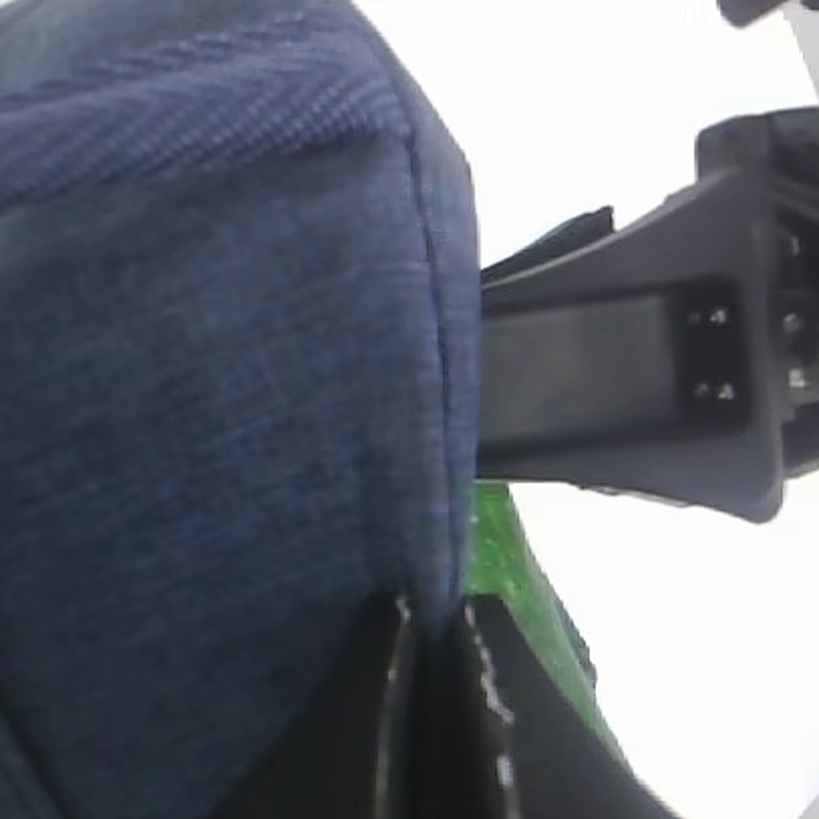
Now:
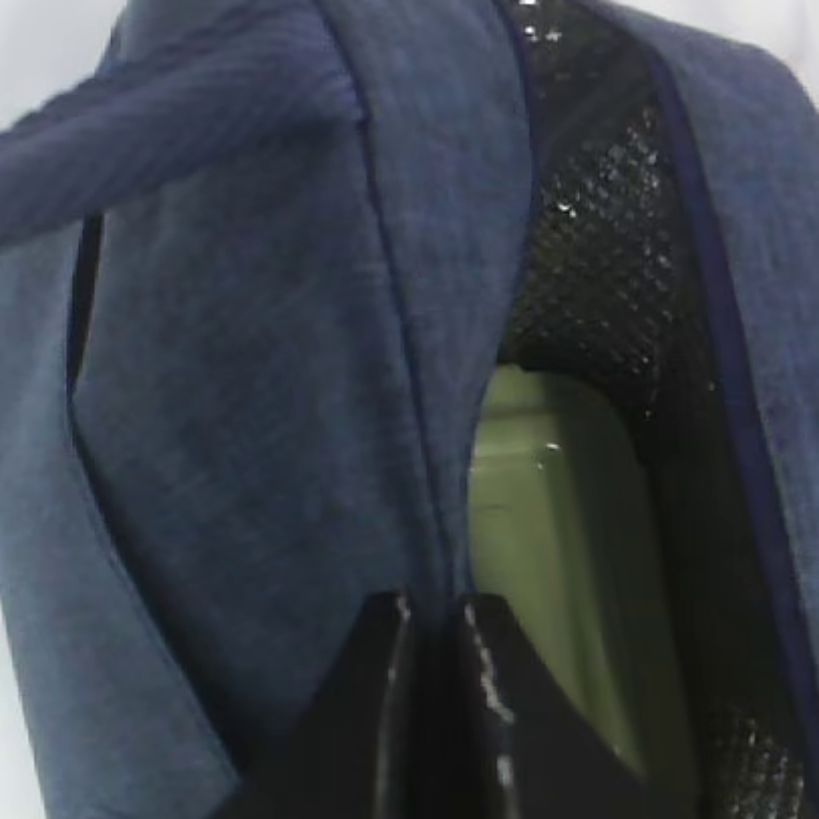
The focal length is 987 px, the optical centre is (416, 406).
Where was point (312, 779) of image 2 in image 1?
on the gripper
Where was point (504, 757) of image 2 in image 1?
on the gripper
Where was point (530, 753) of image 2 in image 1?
on the gripper
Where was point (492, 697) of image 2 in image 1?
on the gripper
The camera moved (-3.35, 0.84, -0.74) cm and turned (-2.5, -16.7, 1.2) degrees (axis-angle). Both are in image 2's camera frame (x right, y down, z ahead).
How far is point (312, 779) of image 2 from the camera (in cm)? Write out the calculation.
Match in image 1: it moves with the camera, so can't triangulate
Estimated depth ≈ 8.3 cm
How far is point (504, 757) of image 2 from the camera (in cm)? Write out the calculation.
Match in image 1: it moves with the camera, so can't triangulate
Estimated depth ≈ 8.6 cm
